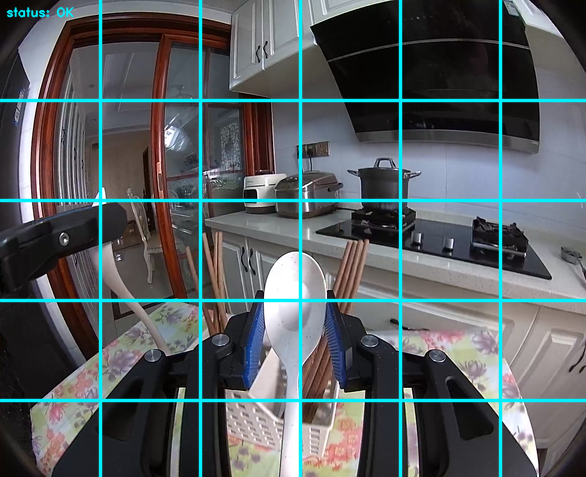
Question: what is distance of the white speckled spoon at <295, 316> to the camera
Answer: ~11.6 cm

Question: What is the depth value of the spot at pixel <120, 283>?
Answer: ~9.4 cm

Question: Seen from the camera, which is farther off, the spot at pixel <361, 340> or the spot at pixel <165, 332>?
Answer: the spot at pixel <165, 332>

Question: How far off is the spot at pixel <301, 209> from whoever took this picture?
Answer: ~102.8 cm

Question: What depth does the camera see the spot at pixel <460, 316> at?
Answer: ~44.9 cm

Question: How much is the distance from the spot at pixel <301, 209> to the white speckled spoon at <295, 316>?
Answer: ~93.1 cm

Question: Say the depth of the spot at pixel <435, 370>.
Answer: ~5.6 cm

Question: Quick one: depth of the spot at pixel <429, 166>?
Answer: ~88.2 cm

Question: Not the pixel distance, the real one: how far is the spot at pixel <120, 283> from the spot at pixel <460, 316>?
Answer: ~66.1 cm

